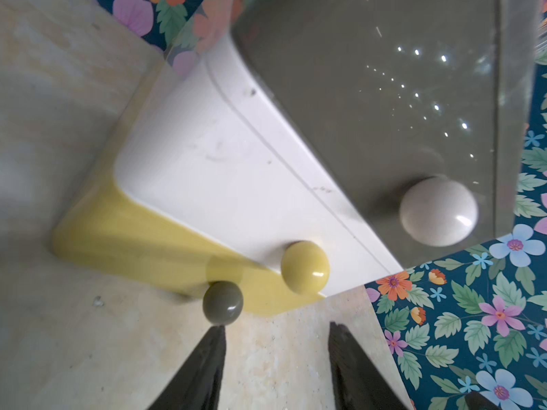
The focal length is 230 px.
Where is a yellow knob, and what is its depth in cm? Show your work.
Location: (304, 262)
Edge pixels: (281, 267), (329, 267)
Size in the image = 329 - 281 = 48 px
Physical size: about 2.6 cm
Distance from the camera = focal length * physical size / size in the image = 230 * 2.6 / 48 = 12.5 cm
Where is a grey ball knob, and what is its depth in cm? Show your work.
Location: (222, 298)
Edge pixels: (202, 303), (243, 303)
Size in the image = 243 - 202 = 41 px
Physical size: about 2.7 cm
Distance from the camera = focal length * physical size / size in the image = 230 * 2.7 / 41 = 15.1 cm
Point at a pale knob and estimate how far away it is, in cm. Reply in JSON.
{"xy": [439, 212], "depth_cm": 9.4}
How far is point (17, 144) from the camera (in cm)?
13.7
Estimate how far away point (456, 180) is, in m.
0.10
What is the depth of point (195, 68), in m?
0.07
